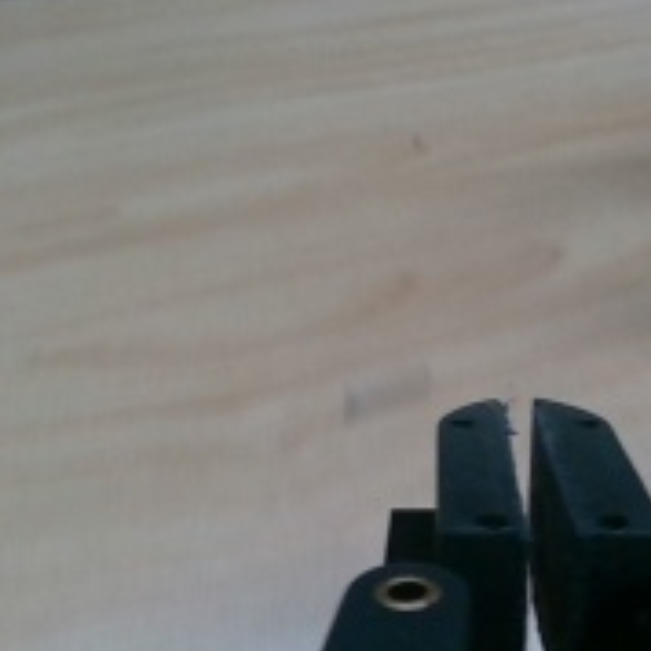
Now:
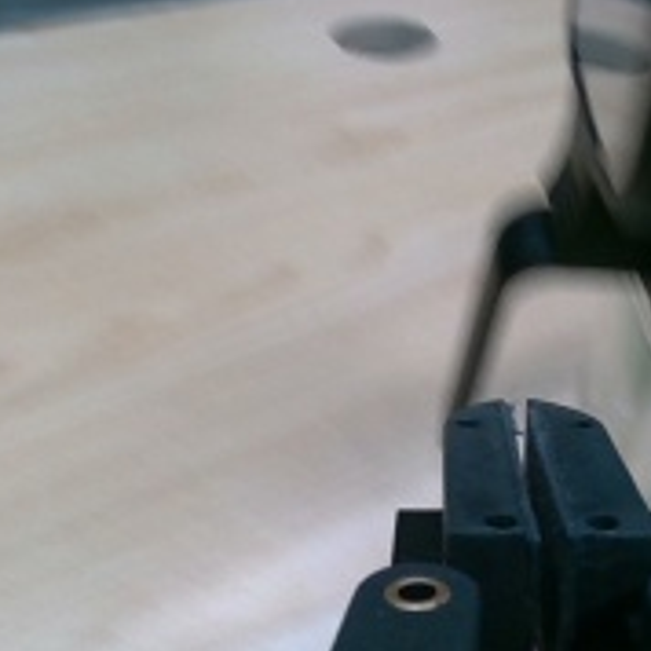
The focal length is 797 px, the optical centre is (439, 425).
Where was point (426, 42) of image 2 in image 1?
out of view
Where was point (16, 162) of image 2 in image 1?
[619, 45]
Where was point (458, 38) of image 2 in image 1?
out of view
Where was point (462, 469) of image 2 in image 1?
on the gripper
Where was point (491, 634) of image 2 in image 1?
on the gripper
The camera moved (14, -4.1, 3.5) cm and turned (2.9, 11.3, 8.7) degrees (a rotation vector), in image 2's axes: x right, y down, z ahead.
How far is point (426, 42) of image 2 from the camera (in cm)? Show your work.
Match in image 1: out of view, so can't triangulate
Depth ≈ 38.0 cm
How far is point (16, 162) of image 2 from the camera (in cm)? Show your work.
Match in image 1: (619, 45)
Lens distortion: small
Without the rotation = (619, 45) rotated by (-2.9, -11.3, -8.7) degrees = (403, 89)
Parallax in x = 403 − 16 = 387 px
Pixels from centre = 403 − 439 = -36 px
Depth = (focal length × move right − pixels from centre × move ahead) ÷ parallax = (797 × 14 − (-36) × 3.5) ÷ 387 = (11158 − (-126)) ÷ 387 = 11284 ÷ 387 = 29.2 cm
